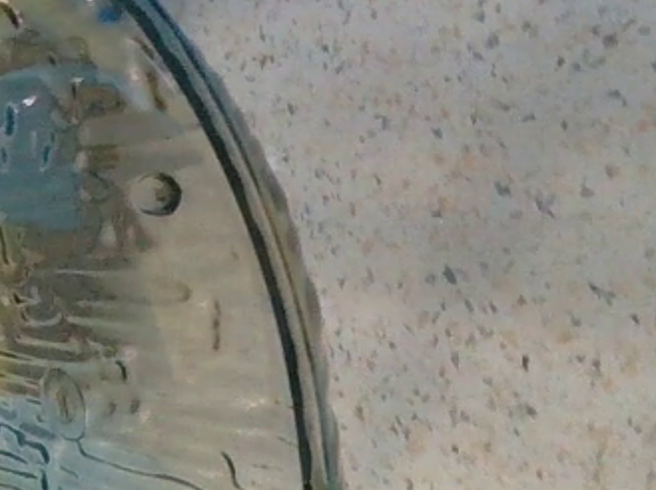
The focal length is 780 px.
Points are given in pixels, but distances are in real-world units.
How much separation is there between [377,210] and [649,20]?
8.3 centimetres

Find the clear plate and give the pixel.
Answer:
(32,299)

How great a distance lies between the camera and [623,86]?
0.548ft

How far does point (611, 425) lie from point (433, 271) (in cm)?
5.8

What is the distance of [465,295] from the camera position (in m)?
0.197

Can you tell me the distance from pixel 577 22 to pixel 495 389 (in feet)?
0.289

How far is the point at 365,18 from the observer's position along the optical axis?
21.3 cm

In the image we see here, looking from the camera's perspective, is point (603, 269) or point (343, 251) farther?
point (343, 251)

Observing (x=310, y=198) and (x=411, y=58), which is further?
(x=310, y=198)

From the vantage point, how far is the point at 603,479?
0.573 feet

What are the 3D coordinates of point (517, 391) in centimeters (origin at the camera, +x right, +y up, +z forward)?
(4.6, -3.6, 18.8)

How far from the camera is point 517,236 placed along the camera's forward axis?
18.6 centimetres

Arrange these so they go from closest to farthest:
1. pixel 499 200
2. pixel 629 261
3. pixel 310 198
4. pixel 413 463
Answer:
pixel 629 261
pixel 499 200
pixel 413 463
pixel 310 198

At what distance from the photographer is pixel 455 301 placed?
199 millimetres

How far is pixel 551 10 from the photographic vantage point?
0.177m

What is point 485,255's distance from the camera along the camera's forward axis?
0.630ft

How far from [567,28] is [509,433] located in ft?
0.316

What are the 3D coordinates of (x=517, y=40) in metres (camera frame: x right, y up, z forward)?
(0.044, 0.047, 0.183)
